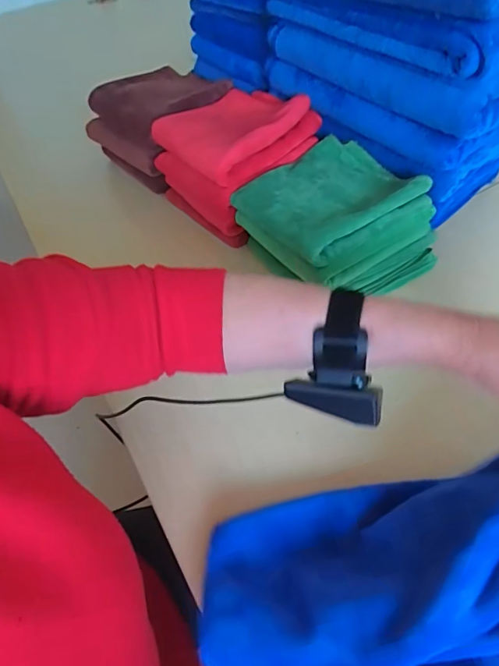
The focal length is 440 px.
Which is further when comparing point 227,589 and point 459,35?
point 459,35

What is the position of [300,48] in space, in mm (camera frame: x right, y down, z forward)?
(62, -345, 531)

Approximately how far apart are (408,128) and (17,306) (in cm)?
42.4

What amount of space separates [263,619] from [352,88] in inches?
20.36

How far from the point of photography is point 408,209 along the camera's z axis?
452 mm

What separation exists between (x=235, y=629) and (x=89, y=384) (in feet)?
0.600

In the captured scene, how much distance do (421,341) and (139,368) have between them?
0.186 m

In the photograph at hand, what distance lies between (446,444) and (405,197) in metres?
0.251

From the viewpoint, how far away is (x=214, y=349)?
1.003 ft

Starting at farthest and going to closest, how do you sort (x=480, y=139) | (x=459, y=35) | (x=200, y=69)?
1. (x=200, y=69)
2. (x=480, y=139)
3. (x=459, y=35)

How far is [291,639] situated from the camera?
275 millimetres

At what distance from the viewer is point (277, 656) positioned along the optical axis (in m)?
0.273

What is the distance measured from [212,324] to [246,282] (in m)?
0.037

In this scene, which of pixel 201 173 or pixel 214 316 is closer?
pixel 214 316

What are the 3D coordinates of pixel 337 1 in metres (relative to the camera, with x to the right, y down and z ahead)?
(0.092, -0.348, 0.459)

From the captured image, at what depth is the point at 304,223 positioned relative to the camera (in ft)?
1.450

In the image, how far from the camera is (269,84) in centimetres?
61.4

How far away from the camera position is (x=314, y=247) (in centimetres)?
41.9

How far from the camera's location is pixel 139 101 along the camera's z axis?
665mm

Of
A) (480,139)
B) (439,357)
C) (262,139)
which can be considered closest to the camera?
(439,357)

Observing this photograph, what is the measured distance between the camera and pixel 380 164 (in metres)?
0.516

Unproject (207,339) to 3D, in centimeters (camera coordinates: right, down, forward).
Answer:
(-2.9, 0.5, 30.2)

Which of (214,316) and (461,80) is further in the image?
(461,80)
